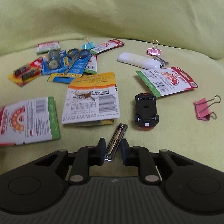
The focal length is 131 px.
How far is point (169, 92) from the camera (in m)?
0.21
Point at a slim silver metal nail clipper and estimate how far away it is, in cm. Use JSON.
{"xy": [116, 142], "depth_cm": 14.6}
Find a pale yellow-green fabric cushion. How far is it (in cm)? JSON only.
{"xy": [169, 26], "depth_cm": 43.4}
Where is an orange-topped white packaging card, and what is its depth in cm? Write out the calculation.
Position in the image: (91, 100)
Edges: (65, 101), (118, 97)
Apparent size = √((118 - 65)² + (101 - 97)²) = 53 px
True size ≈ 7.7 cm
Depth = focal length · true size / apparent size = 131 · 7.7 / 53 = 19.0 cm
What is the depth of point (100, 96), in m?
0.18
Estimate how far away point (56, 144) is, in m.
0.15
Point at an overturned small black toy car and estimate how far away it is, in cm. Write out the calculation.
Position in the image: (146, 110)
Edges: (134, 110), (156, 110)
Apparent size = 156 - 134 = 22 px
True size ≈ 3.1 cm
Depth = focal length · true size / apparent size = 131 · 3.1 / 22 = 18.5 cm
